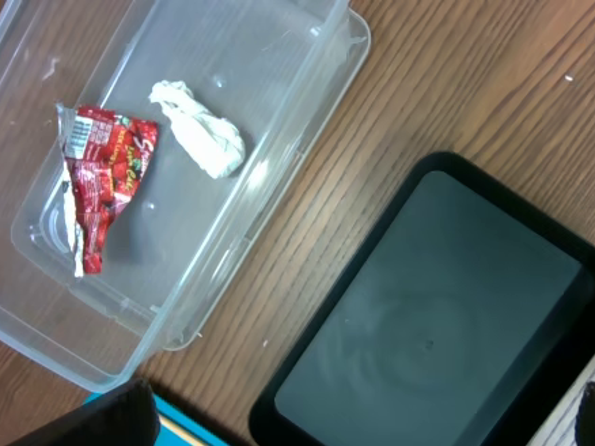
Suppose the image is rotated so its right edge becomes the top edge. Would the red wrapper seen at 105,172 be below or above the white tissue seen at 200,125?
below
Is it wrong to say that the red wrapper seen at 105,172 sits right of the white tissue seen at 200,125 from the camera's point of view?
yes
